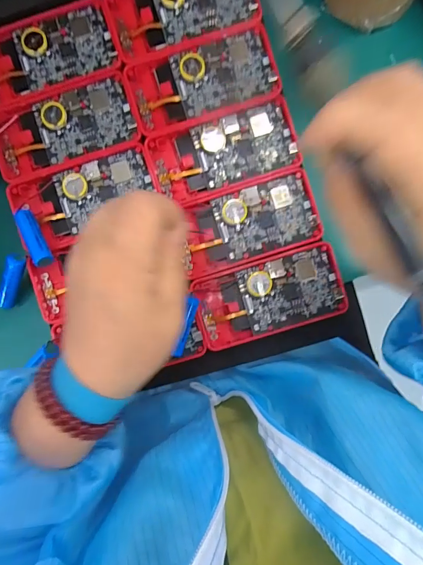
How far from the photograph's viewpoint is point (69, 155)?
1.030ft

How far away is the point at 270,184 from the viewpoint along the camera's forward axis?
11.91 inches

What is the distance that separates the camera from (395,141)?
14.6 centimetres

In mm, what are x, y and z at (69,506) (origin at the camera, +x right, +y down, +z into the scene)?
(-83, 131, 196)

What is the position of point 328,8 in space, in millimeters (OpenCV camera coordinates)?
(103, -238, 330)

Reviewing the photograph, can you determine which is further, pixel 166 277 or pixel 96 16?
pixel 96 16

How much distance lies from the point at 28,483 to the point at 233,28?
369mm

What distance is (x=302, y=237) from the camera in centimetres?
29.9

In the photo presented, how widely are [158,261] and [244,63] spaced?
21.8 centimetres

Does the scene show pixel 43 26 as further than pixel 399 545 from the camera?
Yes

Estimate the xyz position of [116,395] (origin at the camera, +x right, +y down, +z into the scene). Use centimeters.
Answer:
(-5.4, 6.5, 19.8)

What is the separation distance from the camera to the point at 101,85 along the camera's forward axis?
1.039ft

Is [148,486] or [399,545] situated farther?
[148,486]

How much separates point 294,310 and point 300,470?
0.467ft

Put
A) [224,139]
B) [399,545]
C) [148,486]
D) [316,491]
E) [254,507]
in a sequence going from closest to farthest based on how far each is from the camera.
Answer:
[399,545], [316,491], [254,507], [148,486], [224,139]

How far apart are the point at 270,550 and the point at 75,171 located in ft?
1.01

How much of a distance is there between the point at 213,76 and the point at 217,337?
218 mm

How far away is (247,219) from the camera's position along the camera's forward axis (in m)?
0.30

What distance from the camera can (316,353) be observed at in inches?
13.43

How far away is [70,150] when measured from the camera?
1.033 feet

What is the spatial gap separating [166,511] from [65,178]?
0.878ft

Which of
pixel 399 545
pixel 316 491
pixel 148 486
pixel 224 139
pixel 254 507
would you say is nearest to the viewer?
pixel 399 545

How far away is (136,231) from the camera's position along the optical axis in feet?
0.58
